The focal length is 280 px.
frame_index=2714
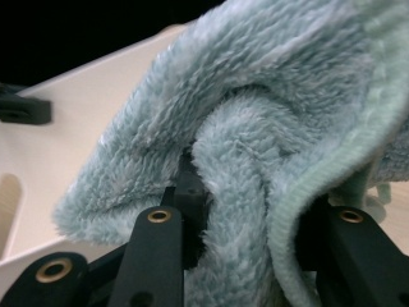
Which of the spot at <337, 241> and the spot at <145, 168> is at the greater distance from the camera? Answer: The spot at <145, 168>
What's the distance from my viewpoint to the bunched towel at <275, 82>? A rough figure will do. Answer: Roughly 7 centimetres
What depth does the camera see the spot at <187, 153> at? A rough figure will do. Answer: Roughly 8 centimetres
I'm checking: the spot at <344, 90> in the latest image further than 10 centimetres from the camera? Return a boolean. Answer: False
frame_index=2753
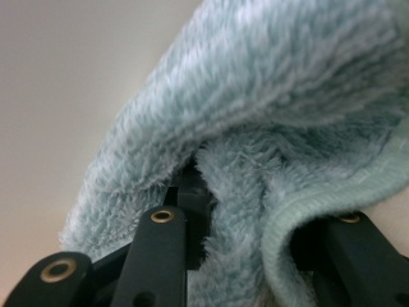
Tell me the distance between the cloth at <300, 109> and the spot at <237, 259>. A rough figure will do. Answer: Roughly 4 centimetres
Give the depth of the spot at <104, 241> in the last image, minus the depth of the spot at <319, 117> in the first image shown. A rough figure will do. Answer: 2 centimetres
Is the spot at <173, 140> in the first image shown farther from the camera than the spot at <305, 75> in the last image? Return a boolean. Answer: True
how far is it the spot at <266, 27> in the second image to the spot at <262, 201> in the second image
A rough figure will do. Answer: Roughly 5 centimetres
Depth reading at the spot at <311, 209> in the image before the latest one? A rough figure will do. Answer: Roughly 8 centimetres
